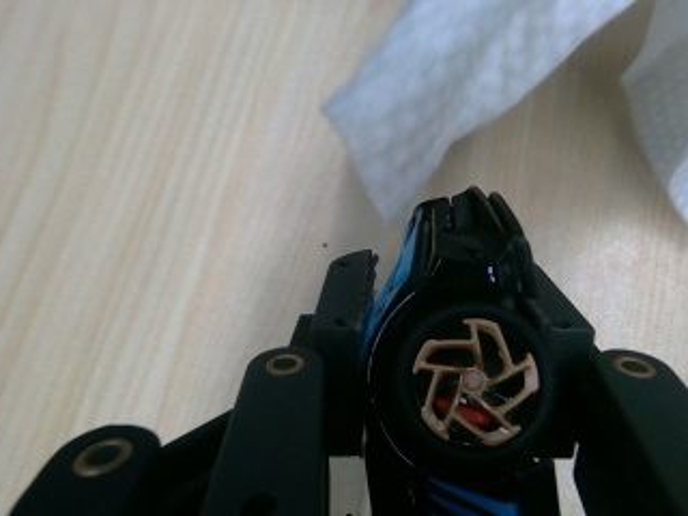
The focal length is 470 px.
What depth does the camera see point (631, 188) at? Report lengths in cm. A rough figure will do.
13 cm
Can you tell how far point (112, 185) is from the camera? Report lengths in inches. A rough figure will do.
7 in
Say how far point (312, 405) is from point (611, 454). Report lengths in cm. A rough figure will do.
4 cm
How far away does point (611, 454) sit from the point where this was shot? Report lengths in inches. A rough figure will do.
2 in
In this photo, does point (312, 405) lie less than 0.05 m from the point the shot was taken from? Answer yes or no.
No
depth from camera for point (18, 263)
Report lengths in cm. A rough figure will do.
17 cm
